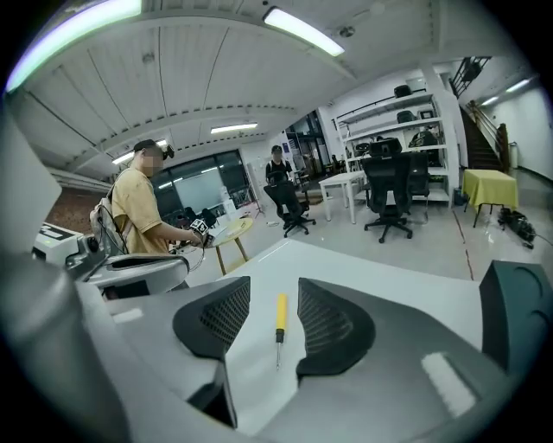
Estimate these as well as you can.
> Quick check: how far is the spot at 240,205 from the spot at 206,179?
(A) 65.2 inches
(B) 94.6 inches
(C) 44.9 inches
(A)
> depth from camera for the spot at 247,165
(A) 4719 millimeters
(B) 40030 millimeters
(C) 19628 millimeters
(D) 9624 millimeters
(A)
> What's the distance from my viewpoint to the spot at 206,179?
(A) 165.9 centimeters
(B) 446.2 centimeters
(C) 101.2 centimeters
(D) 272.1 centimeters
(B)
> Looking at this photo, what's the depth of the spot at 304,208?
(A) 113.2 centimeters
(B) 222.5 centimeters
(B)
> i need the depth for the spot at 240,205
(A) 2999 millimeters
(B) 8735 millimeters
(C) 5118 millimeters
(C)
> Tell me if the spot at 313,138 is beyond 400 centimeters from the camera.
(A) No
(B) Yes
(B)
